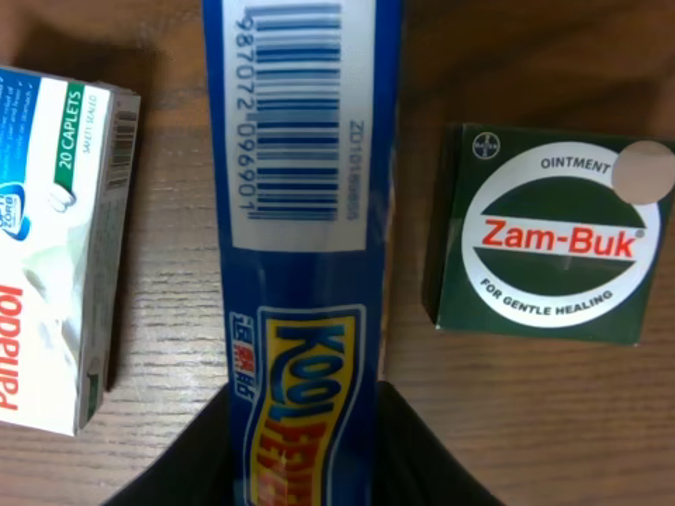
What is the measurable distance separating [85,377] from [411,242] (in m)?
0.12

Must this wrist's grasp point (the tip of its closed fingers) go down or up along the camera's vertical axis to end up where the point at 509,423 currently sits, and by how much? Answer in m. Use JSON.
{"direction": "down", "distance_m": 0.031}

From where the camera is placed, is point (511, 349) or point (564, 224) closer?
point (564, 224)

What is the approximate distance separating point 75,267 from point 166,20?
0.287 feet

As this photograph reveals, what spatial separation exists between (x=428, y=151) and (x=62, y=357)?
0.14 m

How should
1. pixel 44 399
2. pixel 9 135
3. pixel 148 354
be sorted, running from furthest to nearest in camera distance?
pixel 148 354, pixel 44 399, pixel 9 135

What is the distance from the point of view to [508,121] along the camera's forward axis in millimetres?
155

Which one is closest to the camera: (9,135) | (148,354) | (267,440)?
(267,440)

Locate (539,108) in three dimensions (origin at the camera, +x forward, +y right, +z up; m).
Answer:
(0.154, 0.066, 0.047)

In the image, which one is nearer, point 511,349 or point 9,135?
point 9,135

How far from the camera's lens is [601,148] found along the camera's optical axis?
0.13 metres

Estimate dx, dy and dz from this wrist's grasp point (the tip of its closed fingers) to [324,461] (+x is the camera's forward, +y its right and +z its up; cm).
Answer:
(-2.9, 0.5, 0.4)

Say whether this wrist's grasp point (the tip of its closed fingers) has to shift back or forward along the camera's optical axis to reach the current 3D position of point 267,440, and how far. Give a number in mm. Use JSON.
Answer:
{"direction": "back", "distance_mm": 30}

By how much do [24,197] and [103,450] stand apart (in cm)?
11.4

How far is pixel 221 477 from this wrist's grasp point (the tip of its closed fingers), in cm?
2.8

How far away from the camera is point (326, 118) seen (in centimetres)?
5.5

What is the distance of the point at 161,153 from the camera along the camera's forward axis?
0.519 feet

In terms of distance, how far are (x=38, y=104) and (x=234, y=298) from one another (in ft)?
0.37

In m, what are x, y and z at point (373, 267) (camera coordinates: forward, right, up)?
(0.061, 0.005, -0.002)

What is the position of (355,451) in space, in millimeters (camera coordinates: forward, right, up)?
(67, 2, -29)

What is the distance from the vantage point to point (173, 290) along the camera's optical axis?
169mm

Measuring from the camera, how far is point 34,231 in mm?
135

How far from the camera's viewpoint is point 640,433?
180 millimetres

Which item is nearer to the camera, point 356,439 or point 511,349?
point 356,439

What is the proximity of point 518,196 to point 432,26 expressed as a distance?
62 millimetres

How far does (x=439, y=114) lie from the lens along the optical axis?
154 millimetres

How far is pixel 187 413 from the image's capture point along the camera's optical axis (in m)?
0.18
